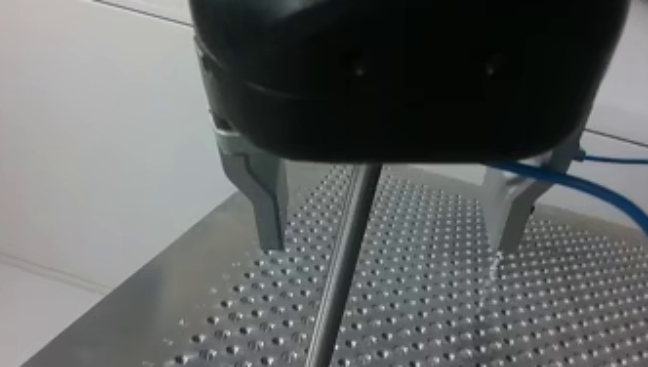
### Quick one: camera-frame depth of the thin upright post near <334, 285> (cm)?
25.8 centimetres

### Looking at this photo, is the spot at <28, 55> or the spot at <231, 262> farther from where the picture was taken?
the spot at <28, 55>

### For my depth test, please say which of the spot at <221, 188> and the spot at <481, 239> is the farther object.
the spot at <221, 188>

